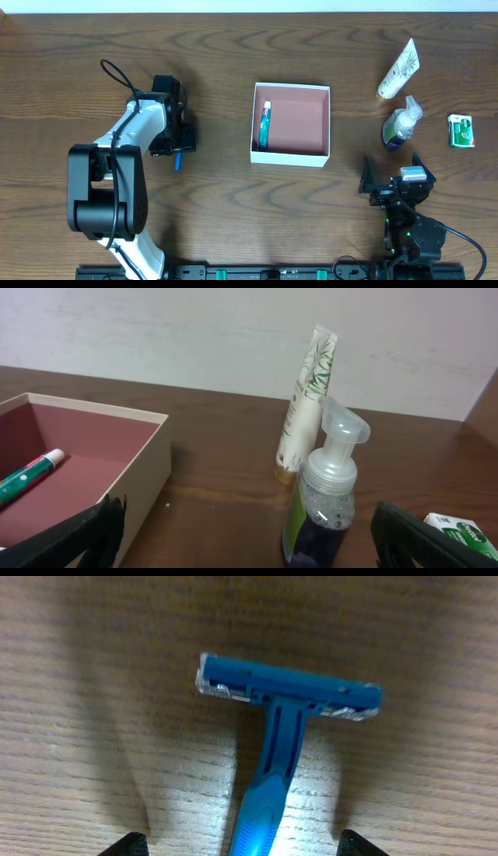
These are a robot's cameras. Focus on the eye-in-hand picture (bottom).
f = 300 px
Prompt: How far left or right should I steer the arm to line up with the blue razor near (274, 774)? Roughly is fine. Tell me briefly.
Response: From here, 1 centimetre right.

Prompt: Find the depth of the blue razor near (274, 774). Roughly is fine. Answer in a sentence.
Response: That's 7 centimetres.

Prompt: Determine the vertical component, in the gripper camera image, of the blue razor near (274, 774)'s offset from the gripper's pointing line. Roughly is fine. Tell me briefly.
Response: 3 centimetres up in the wrist view.

